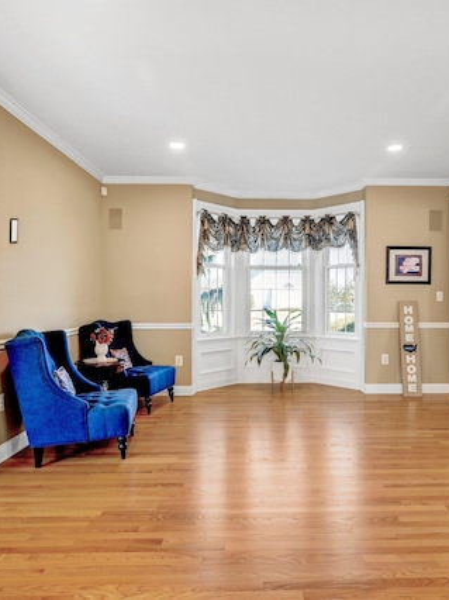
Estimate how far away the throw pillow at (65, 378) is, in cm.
346.4
